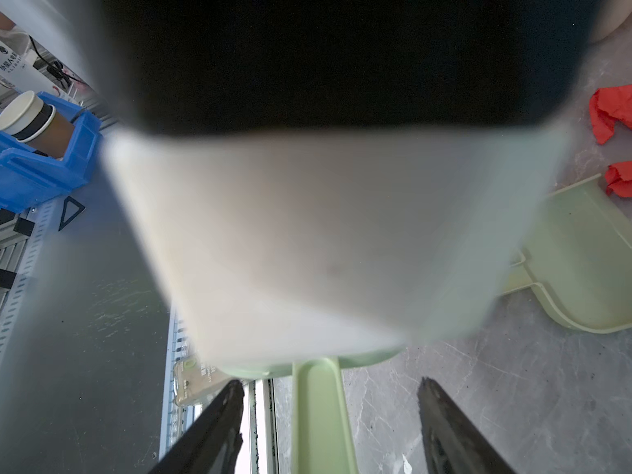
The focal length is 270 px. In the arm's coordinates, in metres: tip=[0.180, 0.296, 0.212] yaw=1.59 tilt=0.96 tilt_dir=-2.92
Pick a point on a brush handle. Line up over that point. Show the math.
Brush handle: pixel (321, 424)
Where the gripper would land: (333, 392)
Offset right in the image ≈ -0.004 m
Offset up in the image ≈ -0.009 m
Image right, in the arm's axes = (cos(yaw), sin(yaw)) = (cos(1.59), sin(1.59)) = (-0.019, 1.000)
Image up, in the arm's axes = (-sin(yaw), cos(yaw)) = (-1.000, -0.019)
Move = offset right × image right + offset up × image up = -0.004 × (-0.019, 1.000) + (-0.009) × (-1.000, -0.019) = (0.009, -0.004) m
Target = tip + move = (0.180, 0.296) + (0.009, -0.004) = (0.189, 0.292) m
Length of the move = √(0.009² + (-0.004)²) = 0.010 m
Lined up to begin with (within 0.02 m)? 0.010 < 0.02, so yes
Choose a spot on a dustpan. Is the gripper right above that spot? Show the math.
Dustpan: pixel (596, 261)
Where the gripper would land: (333, 392)
Offset right in the image ≈ 0.204 m
Offset up in the image ≈ 0.096 m
Image right, in the arm's axes = (cos(yaw), sin(yaw)) = (cos(1.59), sin(1.59)) = (-0.019, 1.000)
Image up, in the arm's axes = (-sin(yaw), cos(yaw)) = (-1.000, -0.019)
Move = offset right × image right + offset up × image up = 0.204 × (-0.019, 1.000) + 0.096 × (-1.000, -0.019) = (-0.100, 0.202) m
Target = tip + move = (0.180, 0.296) + (-0.100, 0.202) = (0.080, 0.498) m
Length of the move = √((-0.100)² + 0.202²) = 0.225 m
Lined up (within 0.02 m)? 0.225 ≥ 0.02, so no
